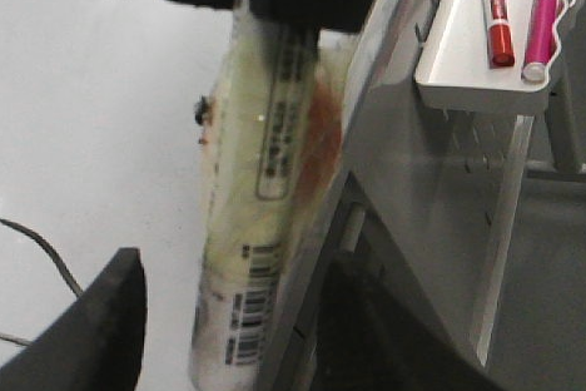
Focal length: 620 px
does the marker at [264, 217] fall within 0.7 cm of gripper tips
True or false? false
